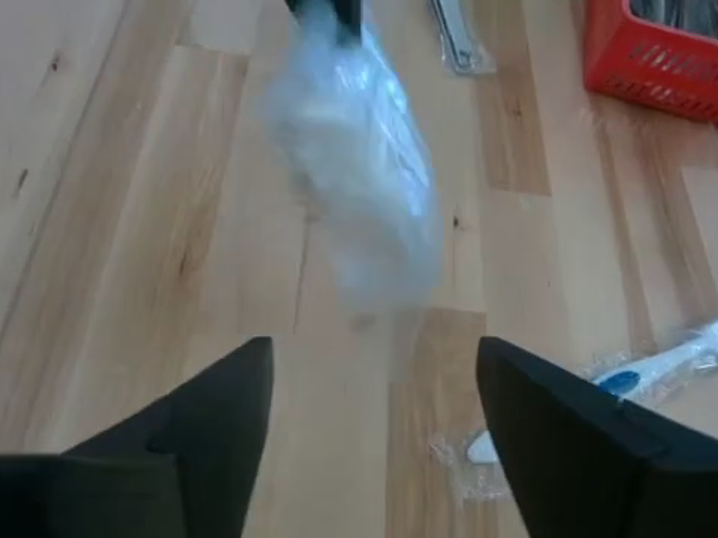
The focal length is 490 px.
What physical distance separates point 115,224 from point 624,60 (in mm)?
295

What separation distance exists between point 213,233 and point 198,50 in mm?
125

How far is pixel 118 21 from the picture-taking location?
279mm

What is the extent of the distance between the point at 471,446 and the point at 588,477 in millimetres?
144

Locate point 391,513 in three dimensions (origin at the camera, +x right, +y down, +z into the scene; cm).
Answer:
(1.2, 9.6, 18.8)

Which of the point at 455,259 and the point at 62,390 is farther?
the point at 455,259

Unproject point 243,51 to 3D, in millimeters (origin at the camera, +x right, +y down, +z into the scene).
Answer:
(-69, -129, 285)

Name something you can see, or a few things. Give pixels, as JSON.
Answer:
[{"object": "packet", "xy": [352, 165]}]

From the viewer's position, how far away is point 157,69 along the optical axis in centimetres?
26.8

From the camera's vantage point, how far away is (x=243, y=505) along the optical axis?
8.2 centimetres

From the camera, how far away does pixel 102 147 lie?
9.43 inches

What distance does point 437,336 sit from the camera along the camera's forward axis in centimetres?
22.5

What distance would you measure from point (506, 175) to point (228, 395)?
23.8 centimetres

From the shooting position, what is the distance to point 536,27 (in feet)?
1.114

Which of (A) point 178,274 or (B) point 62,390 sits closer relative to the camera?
(B) point 62,390

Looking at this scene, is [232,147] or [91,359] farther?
[232,147]

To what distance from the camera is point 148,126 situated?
0.250m

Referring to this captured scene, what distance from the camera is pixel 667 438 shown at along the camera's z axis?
0.064 metres
